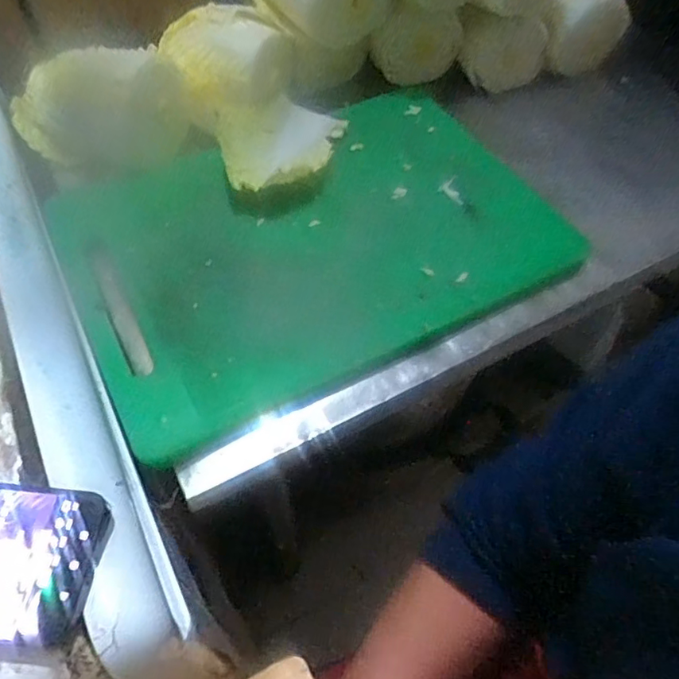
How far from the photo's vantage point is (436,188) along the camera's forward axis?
570 millimetres

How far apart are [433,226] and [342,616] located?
1.416ft

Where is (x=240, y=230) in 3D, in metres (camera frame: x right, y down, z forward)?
(-0.095, -0.105, 0.532)

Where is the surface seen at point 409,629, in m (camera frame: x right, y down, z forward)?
(0.053, 0.221, 0.422)

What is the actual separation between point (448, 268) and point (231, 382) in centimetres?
22.5

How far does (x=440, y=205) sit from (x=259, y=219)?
18.3 centimetres

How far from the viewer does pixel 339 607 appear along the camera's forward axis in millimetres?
607

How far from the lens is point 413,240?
545 millimetres

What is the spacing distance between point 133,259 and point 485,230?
1.118 ft

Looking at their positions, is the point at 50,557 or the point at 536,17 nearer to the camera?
the point at 50,557

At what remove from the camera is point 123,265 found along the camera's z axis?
508 mm

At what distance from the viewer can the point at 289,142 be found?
24.39 inches

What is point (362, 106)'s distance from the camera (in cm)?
64.5

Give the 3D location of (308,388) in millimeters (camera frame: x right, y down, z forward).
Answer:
(-26, 41, 459)

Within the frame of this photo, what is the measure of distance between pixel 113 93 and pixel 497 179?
0.400m

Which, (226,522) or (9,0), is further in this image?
(9,0)

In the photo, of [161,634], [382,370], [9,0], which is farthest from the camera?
[9,0]

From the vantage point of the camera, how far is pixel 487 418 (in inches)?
21.39

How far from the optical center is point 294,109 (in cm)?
61.7

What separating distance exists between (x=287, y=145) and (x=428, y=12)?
210mm

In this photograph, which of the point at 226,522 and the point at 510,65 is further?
the point at 510,65

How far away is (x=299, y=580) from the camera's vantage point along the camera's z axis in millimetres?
601

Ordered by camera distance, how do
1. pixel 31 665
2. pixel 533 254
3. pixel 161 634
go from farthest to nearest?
pixel 533 254
pixel 161 634
pixel 31 665
